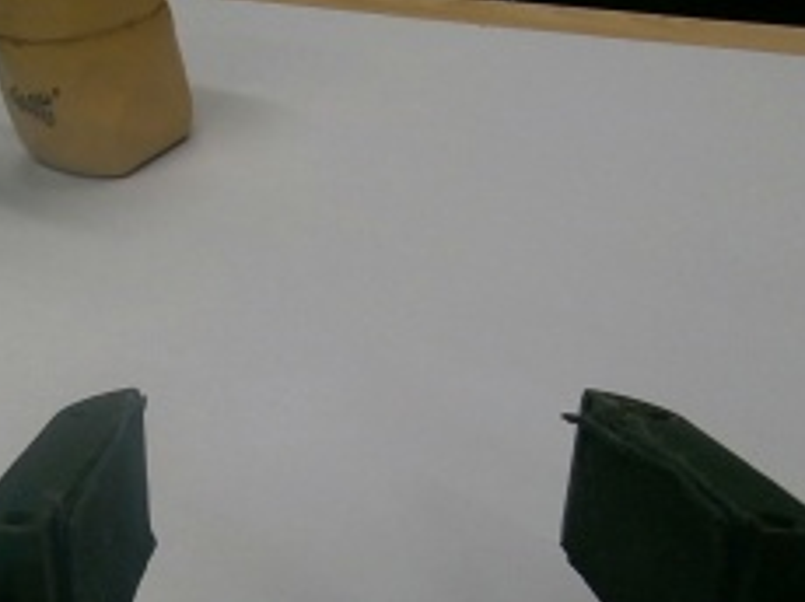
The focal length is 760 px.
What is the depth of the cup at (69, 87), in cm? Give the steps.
Real span ≈ 7.8 cm
Opposite edges: (1, 87), (187, 87)
Span in pixels = 187 − 1 = 186 px
Distance from the camera = focal length × real span ÷ span in pixels = 760 × 7.8 ÷ 186 = 31.9 cm
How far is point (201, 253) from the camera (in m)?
0.275
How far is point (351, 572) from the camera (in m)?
0.172
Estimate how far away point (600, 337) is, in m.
0.216
